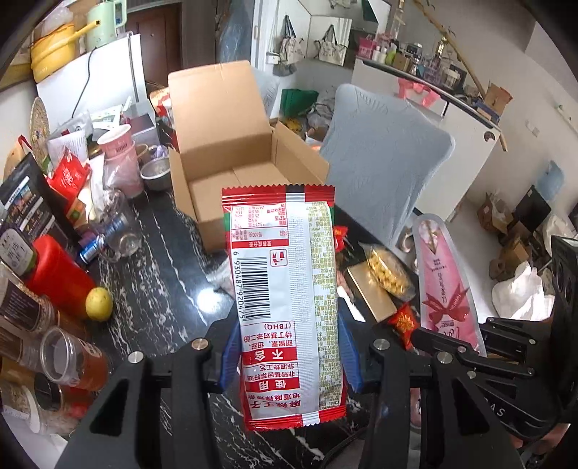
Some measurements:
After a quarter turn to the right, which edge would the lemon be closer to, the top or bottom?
Top

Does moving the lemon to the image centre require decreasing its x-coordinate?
No

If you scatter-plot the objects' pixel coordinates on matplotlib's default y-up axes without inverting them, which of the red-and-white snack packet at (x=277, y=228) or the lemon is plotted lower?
The red-and-white snack packet

